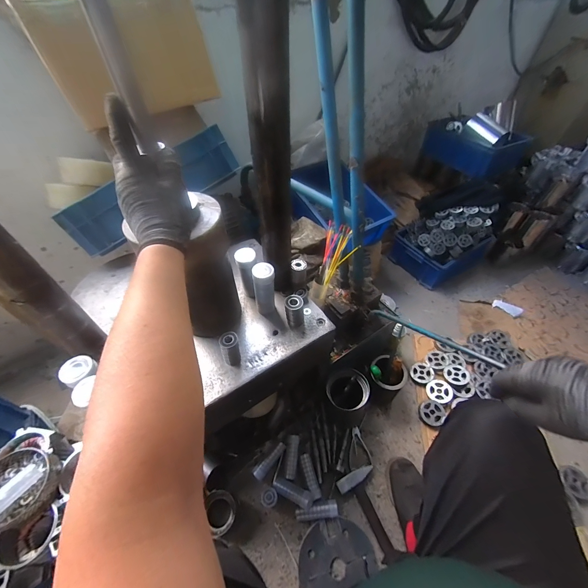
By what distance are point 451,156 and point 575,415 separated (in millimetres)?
1539

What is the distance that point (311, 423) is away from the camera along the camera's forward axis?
87.1cm

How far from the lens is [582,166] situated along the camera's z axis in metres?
1.210

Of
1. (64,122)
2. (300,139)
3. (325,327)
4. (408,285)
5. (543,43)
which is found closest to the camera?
(325,327)

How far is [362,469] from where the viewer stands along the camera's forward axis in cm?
77.4

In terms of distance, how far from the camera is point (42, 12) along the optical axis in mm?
467

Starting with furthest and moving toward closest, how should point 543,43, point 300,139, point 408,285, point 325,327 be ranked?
point 543,43, point 408,285, point 300,139, point 325,327

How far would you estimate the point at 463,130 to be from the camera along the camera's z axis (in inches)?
52.99

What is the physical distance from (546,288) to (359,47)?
141.3 centimetres

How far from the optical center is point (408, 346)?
1055mm

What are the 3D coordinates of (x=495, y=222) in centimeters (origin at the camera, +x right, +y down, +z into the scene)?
(99.6, -35.6, 134.5)

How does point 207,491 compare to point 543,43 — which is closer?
point 207,491

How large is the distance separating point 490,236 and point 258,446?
135.2 centimetres

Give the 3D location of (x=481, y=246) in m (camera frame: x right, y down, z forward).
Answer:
(0.907, -0.232, 1.316)

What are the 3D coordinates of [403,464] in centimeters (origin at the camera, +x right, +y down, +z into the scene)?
(30.8, 47.6, 75.9)

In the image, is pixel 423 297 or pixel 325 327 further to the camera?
pixel 423 297

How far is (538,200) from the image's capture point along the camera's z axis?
4.298 ft

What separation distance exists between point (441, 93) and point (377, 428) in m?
1.691

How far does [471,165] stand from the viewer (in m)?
1.389

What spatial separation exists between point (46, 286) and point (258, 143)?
366mm

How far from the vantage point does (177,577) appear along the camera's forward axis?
0.155 meters

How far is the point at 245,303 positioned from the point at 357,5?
1.759 feet

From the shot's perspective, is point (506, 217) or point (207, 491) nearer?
point (207, 491)
